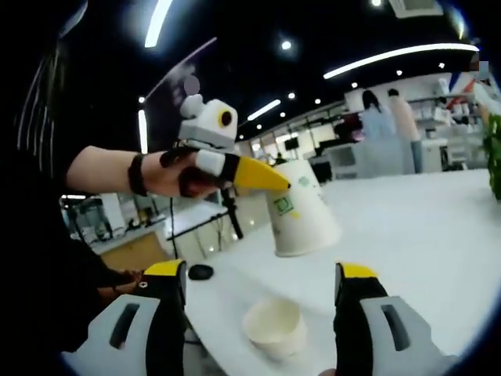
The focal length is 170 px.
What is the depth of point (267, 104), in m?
4.331
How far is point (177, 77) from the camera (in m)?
0.555
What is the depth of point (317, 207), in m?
0.143
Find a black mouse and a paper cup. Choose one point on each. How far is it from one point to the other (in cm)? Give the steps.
Black mouse: pixel (199, 272), depth ≈ 45.8 cm
Paper cup: pixel (305, 227), depth ≈ 13.9 cm
Difference in the image plane ≈ 32.3 cm
Depth difference = 45.8 - 13.9 = 31.9 cm
Total distance = √(difference in the image plane² + depth difference²) = √(32.3² + 31.9²) = 45.4 cm
